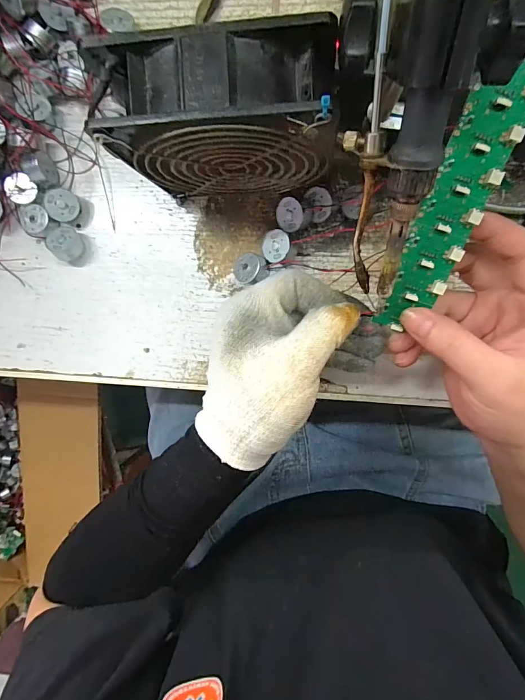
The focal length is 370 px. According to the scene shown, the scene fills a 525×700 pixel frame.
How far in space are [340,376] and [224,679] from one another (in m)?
0.205

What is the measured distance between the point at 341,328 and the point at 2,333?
289 mm

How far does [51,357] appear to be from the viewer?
320 millimetres

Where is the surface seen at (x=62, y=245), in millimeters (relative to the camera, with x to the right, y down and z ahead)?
(-152, -80, 287)

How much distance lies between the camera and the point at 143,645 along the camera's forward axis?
0.264 metres

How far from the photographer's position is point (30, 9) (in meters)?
0.269

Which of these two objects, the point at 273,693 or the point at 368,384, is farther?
the point at 368,384

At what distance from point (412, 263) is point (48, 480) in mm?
548

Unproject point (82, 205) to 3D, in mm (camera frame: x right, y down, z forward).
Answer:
(-143, -116, 298)

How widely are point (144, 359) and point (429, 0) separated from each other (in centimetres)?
27.5

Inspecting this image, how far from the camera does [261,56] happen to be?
6.52 inches

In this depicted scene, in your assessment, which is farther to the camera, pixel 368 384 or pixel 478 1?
pixel 368 384

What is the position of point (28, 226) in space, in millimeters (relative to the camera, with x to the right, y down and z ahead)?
(-184, -98, 296)

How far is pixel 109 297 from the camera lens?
0.308 metres

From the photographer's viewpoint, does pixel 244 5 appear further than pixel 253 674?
Yes

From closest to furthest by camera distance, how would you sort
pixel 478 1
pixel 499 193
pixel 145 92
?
1. pixel 478 1
2. pixel 145 92
3. pixel 499 193

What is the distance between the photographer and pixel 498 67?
13.6 cm

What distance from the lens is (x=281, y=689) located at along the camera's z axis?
223 millimetres

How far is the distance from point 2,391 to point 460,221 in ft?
1.945

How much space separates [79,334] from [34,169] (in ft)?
0.418

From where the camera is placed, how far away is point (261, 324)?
0.210 m

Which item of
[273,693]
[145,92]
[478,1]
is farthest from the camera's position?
[273,693]

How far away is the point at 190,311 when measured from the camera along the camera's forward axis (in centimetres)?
30.1
